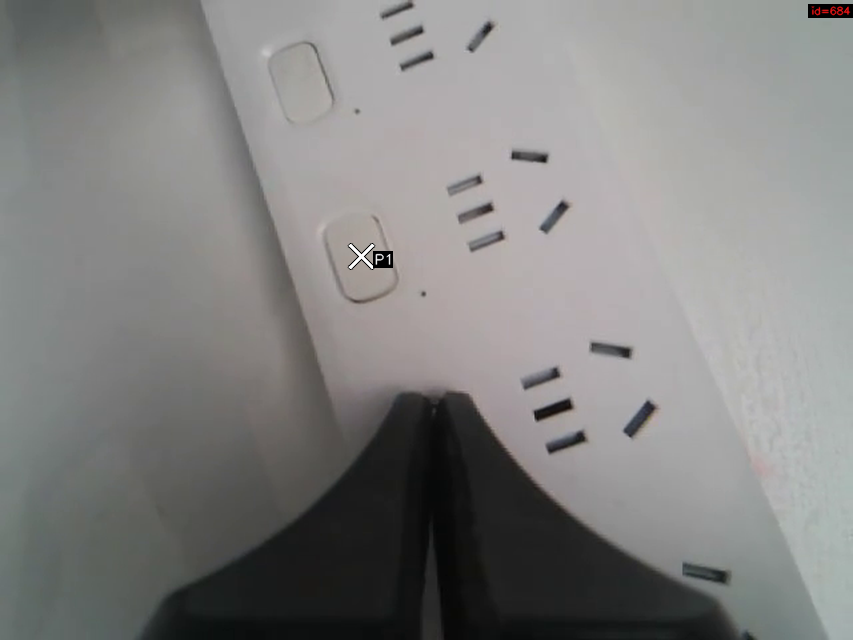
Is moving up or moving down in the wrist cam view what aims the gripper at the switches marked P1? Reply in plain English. Up, in the image.
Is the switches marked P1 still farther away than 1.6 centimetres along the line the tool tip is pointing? yes
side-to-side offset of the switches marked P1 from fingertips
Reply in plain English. It comes to 1.4 centimetres to the left.
